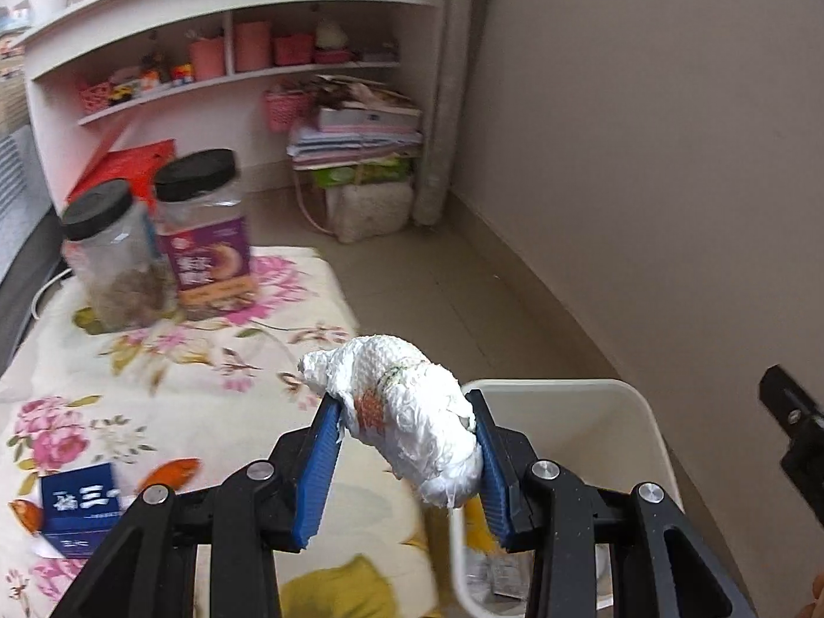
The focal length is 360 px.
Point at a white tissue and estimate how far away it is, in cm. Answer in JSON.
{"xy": [405, 406], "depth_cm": 9.3}
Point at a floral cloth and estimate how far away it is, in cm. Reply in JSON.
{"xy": [196, 400], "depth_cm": 29.5}
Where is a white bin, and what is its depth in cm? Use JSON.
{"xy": [598, 429], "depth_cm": 36.7}
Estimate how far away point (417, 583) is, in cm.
20.5
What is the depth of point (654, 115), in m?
0.389
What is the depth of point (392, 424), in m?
0.094
